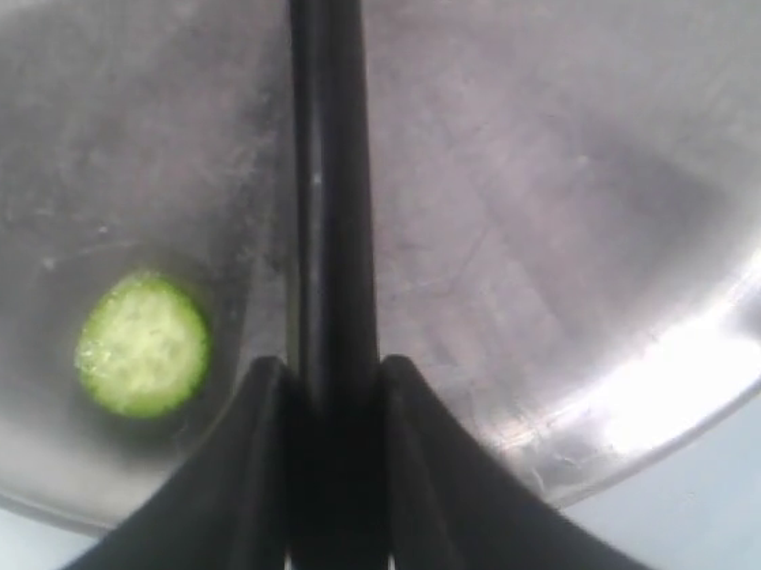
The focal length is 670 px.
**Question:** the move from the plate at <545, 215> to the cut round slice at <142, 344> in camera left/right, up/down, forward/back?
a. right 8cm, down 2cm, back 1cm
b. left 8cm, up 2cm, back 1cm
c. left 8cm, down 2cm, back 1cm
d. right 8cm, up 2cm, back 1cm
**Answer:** c

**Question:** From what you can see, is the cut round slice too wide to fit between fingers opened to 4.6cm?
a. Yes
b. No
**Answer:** b

